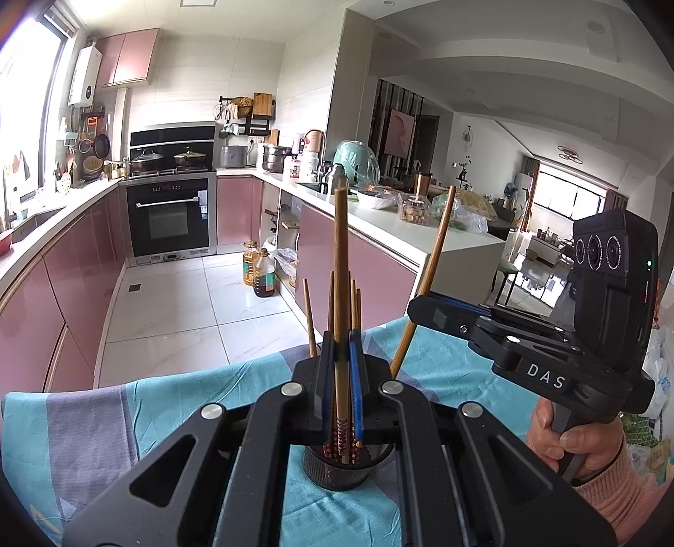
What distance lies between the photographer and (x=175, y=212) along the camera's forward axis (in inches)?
69.80

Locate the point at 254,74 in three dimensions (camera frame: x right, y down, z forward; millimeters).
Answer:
(-849, -1979, 1938)

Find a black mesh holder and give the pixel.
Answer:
(337, 475)

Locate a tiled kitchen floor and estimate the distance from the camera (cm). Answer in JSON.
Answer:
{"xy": [168, 303], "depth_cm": 144.0}

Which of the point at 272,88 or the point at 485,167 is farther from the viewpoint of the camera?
the point at 485,167

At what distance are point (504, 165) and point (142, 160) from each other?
254.46 inches

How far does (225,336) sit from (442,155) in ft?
13.612

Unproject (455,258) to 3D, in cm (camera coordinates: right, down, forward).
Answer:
(37.6, -4.2, 78.3)

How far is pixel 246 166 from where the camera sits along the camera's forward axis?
2129mm

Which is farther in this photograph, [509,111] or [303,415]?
[509,111]

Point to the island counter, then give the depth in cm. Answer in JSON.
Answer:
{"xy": [421, 235], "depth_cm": 81.6}

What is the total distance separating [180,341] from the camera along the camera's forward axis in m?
1.191

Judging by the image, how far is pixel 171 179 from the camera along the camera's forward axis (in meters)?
1.636

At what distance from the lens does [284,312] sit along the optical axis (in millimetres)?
1601

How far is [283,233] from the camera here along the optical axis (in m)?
1.679

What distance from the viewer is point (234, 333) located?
1346mm

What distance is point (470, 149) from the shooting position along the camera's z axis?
397.8 centimetres

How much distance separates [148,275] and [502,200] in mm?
6136

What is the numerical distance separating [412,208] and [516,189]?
5.474 metres

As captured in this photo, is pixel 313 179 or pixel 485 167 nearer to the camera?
pixel 313 179
